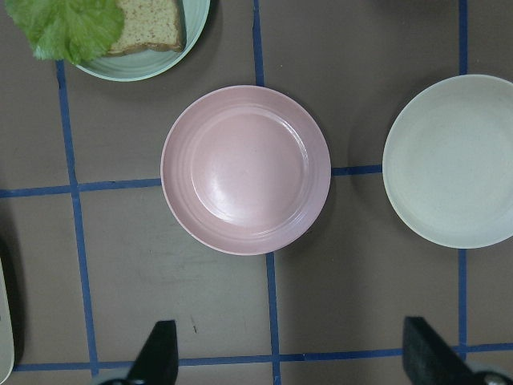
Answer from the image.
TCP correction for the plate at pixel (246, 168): Left 3.0 centimeters, up 5.4 centimeters
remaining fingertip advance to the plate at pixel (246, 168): 31.1 centimeters
